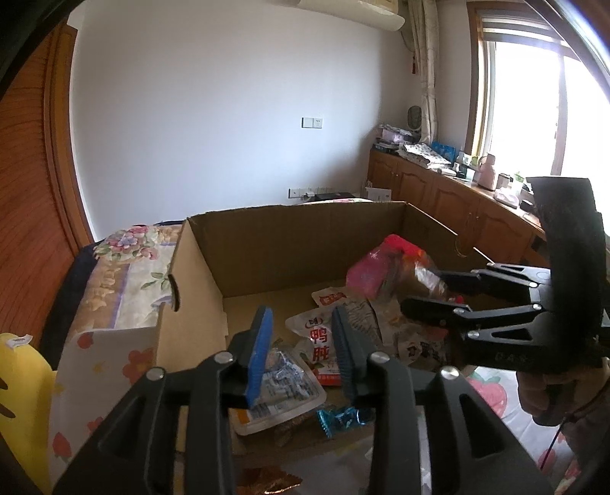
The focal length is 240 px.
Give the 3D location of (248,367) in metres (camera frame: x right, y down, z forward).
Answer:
(-0.019, 0.040, 0.074)

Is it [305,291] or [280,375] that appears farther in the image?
[305,291]

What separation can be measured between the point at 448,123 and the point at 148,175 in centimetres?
234.9

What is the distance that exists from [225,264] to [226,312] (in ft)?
0.202

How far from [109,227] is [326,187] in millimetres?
1910

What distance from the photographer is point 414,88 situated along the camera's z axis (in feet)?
5.178

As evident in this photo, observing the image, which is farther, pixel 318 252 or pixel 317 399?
pixel 318 252

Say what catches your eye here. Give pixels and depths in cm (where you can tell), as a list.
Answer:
- floral cloth (126,274): 63.0 cm
- teal snack packet (341,417)
- clear packet (278,388)
- open cardboard box (290,244): 28.9 cm

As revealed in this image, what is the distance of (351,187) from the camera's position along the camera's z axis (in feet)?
6.721

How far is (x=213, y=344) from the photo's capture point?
0.648 feet

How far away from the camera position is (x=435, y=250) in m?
0.270

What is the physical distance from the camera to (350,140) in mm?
1787

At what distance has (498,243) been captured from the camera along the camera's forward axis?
3.164 feet

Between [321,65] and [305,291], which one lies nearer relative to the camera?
[305,291]

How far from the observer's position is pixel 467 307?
5.01 inches

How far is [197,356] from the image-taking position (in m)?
0.148

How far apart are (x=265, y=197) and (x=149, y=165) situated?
96.5 cm

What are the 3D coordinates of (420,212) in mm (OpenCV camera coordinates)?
(162, -56, 292)
